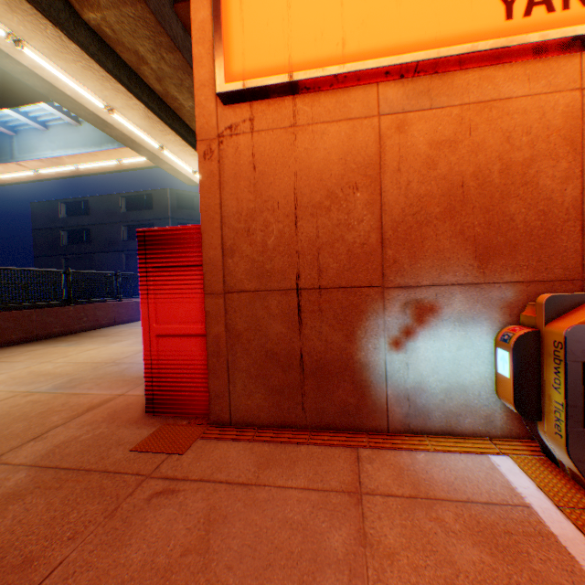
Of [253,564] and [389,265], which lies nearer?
[253,564]

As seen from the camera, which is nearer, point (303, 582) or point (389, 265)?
point (303, 582)

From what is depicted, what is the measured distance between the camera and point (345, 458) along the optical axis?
228cm

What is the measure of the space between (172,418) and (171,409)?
0.10 meters

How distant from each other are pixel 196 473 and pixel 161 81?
9.22 meters

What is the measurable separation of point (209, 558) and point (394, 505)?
108 centimetres

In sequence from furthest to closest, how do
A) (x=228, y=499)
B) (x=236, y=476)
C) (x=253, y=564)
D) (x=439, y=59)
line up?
(x=439, y=59) → (x=236, y=476) → (x=228, y=499) → (x=253, y=564)

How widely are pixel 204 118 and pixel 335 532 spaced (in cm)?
341

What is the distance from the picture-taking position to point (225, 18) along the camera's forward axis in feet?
8.38

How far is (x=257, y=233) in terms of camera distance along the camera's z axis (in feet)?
9.08

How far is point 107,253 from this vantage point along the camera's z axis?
102 ft

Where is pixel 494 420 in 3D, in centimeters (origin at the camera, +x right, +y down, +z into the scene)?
(171, 108, 247)

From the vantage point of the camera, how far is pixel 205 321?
10.1 feet

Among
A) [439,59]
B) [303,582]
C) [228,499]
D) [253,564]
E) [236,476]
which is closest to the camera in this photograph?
[303,582]

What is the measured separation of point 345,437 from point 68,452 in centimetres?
239

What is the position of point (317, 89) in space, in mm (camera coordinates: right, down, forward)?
(221, -1786, 2568)

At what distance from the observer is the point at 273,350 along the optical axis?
2779 millimetres

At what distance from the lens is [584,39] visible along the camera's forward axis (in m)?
2.14

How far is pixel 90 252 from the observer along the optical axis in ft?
103

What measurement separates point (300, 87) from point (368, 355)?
242cm

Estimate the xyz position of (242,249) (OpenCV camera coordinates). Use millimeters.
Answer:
(-477, -415, 2799)

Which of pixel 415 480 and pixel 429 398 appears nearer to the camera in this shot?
pixel 415 480

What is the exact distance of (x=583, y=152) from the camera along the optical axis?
7.53ft
